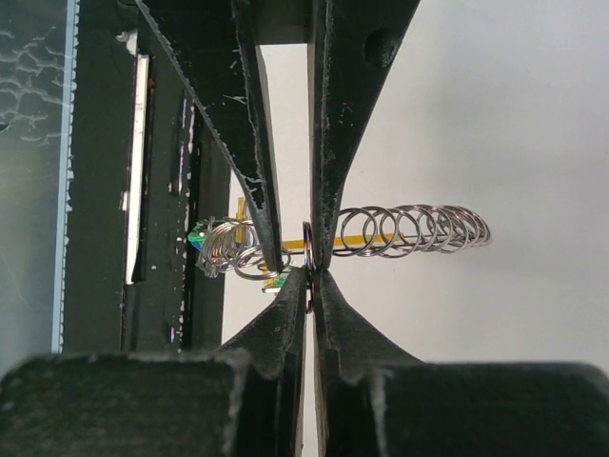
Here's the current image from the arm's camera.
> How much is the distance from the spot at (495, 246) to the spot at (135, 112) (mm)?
401
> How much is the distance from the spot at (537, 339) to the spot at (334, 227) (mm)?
420
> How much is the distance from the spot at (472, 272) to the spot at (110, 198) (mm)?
385
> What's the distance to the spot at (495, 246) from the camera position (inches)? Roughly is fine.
17
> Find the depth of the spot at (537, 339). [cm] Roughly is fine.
45
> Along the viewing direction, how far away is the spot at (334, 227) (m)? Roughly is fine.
0.13
